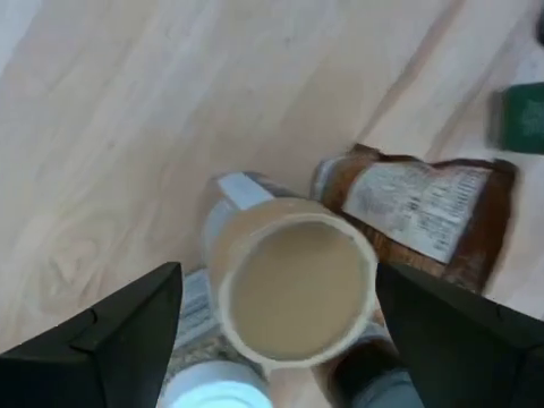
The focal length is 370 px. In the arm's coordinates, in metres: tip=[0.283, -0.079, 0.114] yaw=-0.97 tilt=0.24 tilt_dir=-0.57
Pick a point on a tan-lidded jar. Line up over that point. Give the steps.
Tan-lidded jar: at (290, 288)
Spot straight below the gripper: (271, 266)
Offset right in the image: about 0.007 m
Offset up in the image: about -0.008 m
Image right, in the arm's axes = (cos(yaw), sin(yaw)) = (cos(-0.97), sin(-0.97)) = (0.565, -0.825)
Image up, in the arm's axes = (-sin(yaw), cos(yaw)) = (0.825, 0.565)
Move = offset right * image right + offset up * image up = 0.007 * (0.565, -0.825) + (-0.008) * (0.825, 0.565) = (-0.003, -0.010) m
Goal = tip + move = (0.283, -0.079) + (-0.003, -0.010) = (0.280, -0.089) m
Length of the move = sqrt((-0.003)^2 + (-0.010)^2) = 0.010 m
Lined up before the move (within 0.02 m)? 0.010 < 0.02, so yes
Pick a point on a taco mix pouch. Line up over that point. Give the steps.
Taco mix pouch: at (421, 210)
Spot straight below the gripper: (271, 266)
Offset right in the image: about 0.070 m
Offset up in the image: about 0.007 m
Image right, in the arm's axes = (cos(yaw), sin(yaw)) = (cos(-0.97), sin(-0.97)) = (0.565, -0.825)
Image up, in the arm's axes = (-sin(yaw), cos(yaw)) = (0.825, 0.565)
Move = offset right * image right + offset up * image up = 0.070 * (0.565, -0.825) + 0.007 * (0.825, 0.565) = (0.045, -0.054) m
Goal = tip + move = (0.283, -0.079) + (0.045, -0.054) = (0.328, -0.133) m
Length of the move = sqrt(0.045^2 + (-0.054)^2) = 0.070 m
Lined up before the move (within 0.02 m)? 0.070 >= 0.02, so no
